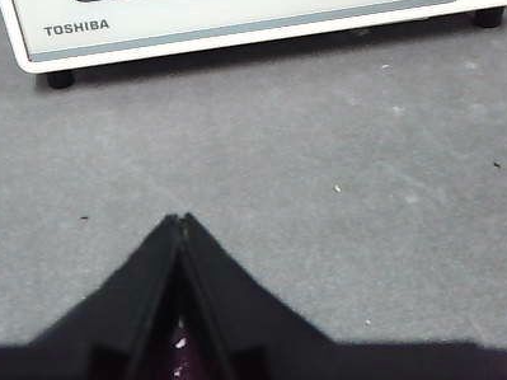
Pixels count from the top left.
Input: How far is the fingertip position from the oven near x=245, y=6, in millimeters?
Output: 284 millimeters
